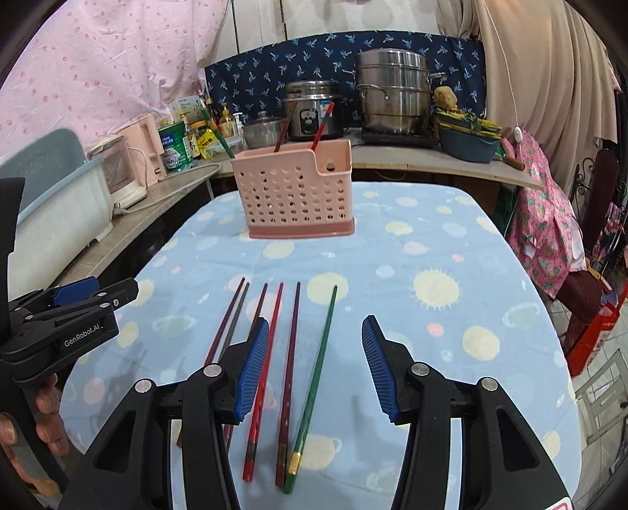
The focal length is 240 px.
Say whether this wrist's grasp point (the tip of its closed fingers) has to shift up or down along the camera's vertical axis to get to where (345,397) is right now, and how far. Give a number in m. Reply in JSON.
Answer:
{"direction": "down", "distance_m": 0.084}

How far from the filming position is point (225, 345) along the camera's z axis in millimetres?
250

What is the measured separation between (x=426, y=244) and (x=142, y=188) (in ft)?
2.449

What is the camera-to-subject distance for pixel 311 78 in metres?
0.927

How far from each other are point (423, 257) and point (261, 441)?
306 mm

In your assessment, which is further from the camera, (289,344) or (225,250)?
(225,250)

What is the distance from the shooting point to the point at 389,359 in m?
0.084

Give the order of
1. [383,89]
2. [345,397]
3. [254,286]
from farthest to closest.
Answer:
1. [383,89]
2. [254,286]
3. [345,397]

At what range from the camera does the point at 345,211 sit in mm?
376

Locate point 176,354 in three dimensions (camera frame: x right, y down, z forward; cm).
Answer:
(-16.7, 10.9, 24.3)

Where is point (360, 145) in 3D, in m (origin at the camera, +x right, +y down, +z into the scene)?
(0.161, -0.422, 0.785)

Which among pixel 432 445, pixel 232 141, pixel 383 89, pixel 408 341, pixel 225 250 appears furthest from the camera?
pixel 232 141

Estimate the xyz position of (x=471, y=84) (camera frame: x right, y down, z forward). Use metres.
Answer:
(0.696, -0.800, 0.686)

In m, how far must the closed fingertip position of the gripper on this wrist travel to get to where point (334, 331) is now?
0.131

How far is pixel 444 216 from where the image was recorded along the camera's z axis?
0.414m

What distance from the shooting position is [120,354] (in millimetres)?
241

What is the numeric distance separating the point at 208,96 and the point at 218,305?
1.338m

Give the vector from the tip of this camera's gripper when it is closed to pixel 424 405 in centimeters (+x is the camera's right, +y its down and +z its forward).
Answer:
(3.1, 0.6, -7.1)

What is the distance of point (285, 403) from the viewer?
0.193 meters

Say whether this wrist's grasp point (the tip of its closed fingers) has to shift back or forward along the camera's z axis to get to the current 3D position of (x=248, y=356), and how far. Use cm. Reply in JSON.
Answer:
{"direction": "back", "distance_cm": 4.2}

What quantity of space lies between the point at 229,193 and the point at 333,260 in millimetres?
443

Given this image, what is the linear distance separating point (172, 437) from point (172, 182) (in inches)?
27.26

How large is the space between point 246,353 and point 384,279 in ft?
0.803

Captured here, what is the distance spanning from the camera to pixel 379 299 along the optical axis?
0.920 feet

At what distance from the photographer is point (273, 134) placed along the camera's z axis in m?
0.852

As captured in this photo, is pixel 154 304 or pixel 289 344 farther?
pixel 154 304

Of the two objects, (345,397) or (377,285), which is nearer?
(345,397)
